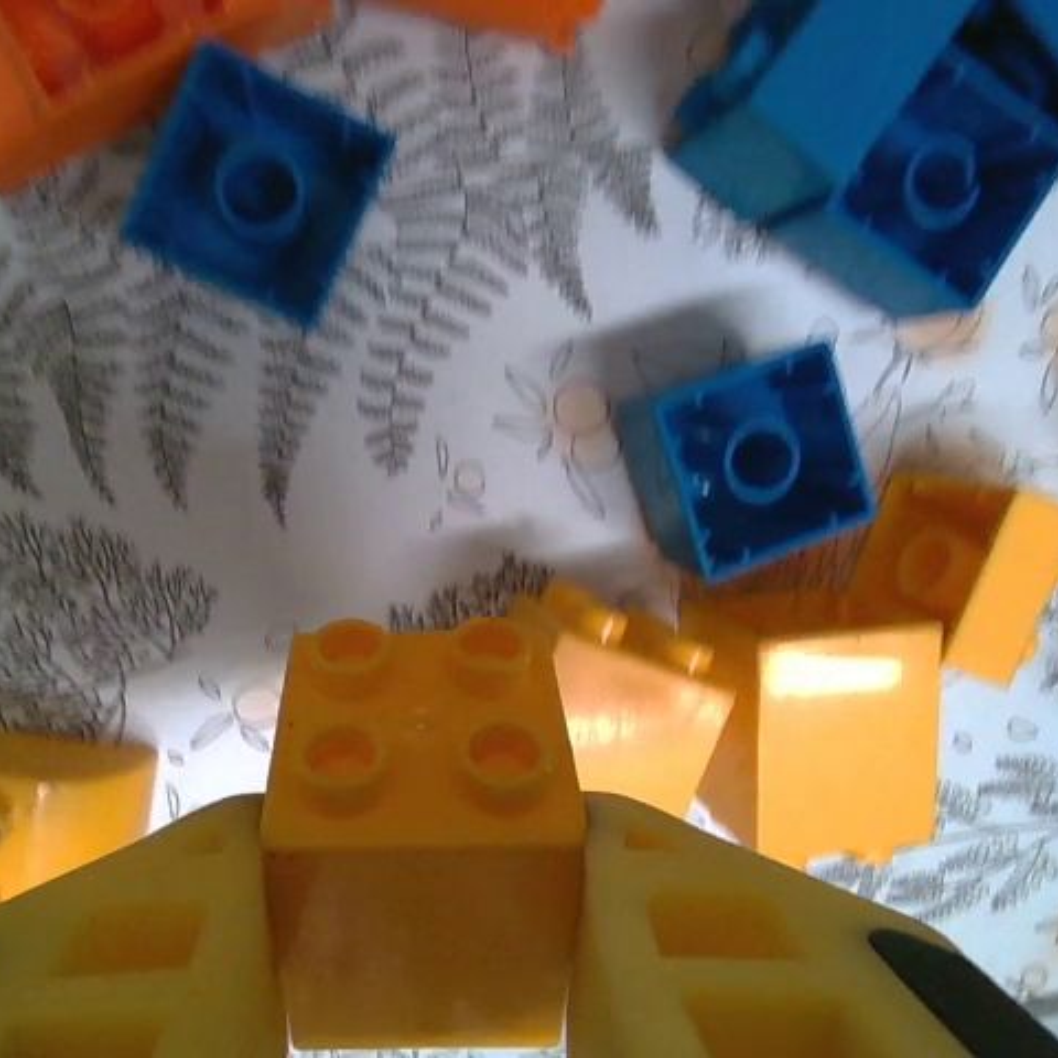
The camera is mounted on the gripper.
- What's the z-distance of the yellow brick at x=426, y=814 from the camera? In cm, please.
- around 8.0 centimetres
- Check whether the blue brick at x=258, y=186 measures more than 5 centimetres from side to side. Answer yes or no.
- no
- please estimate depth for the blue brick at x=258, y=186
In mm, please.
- around 131 millimetres
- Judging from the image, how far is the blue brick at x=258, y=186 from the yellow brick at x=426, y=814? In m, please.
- around 0.098 metres
